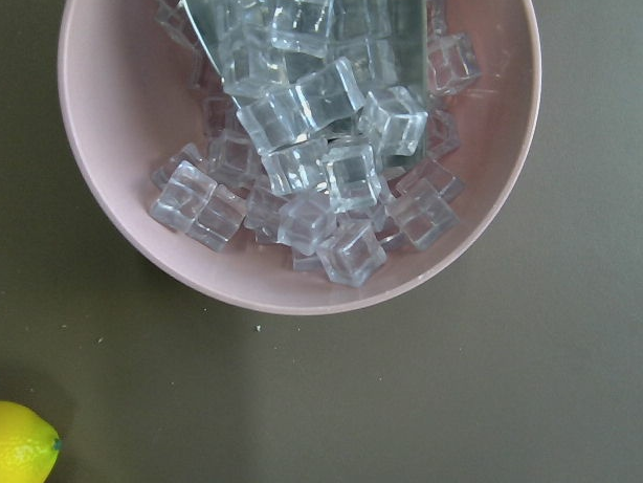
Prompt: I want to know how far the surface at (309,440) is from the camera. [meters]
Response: 0.32 meters.

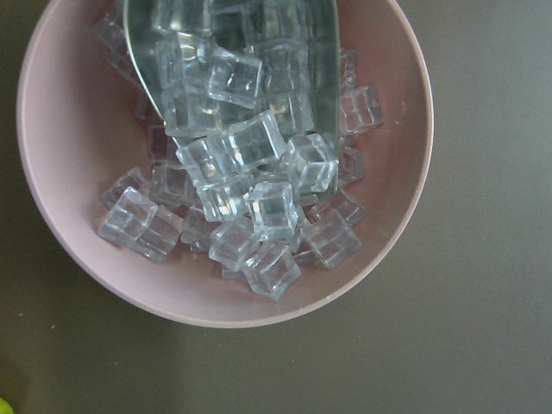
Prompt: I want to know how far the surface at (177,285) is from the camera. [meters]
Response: 0.23 meters.

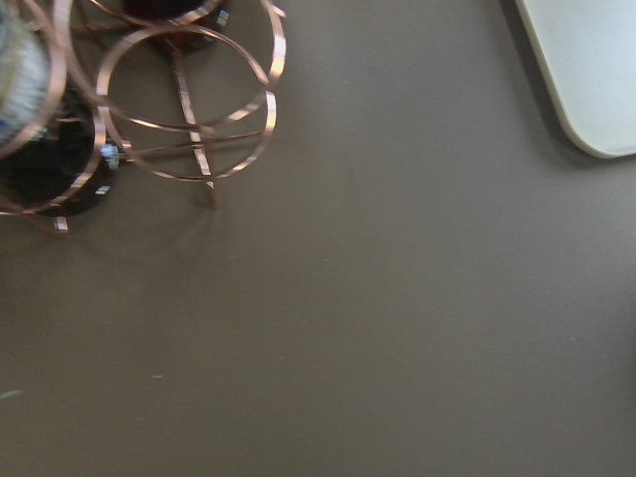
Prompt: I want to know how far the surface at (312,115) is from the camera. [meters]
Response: 0.32 meters.

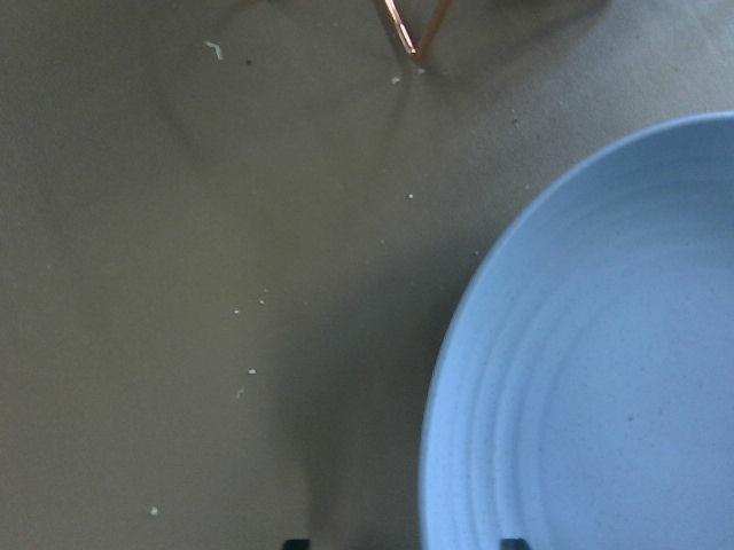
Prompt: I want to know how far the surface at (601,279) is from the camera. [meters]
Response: 0.18 meters.

